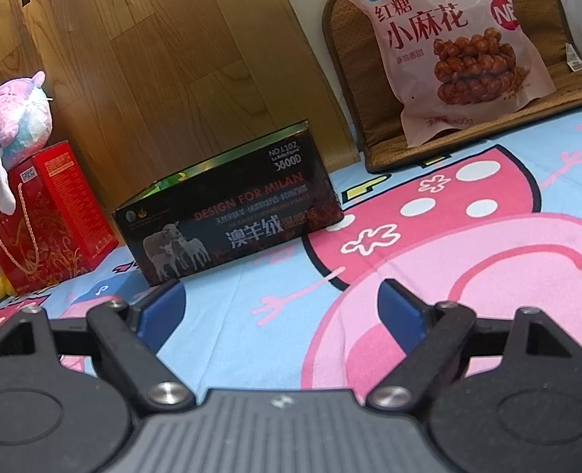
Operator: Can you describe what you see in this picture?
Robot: A dark box with animal pictures on it sits on a colourful pink and blue patterned surface, with brown wooden boards, a clear printed bag of round brown items and a red box behind it, and two dark gripper fingers in front.
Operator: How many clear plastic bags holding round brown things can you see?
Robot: One
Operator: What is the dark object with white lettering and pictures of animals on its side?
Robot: A box
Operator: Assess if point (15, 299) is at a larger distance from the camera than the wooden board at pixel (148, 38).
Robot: yes
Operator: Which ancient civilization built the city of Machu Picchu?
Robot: The Inca built Machu Picchu in the 15th century.
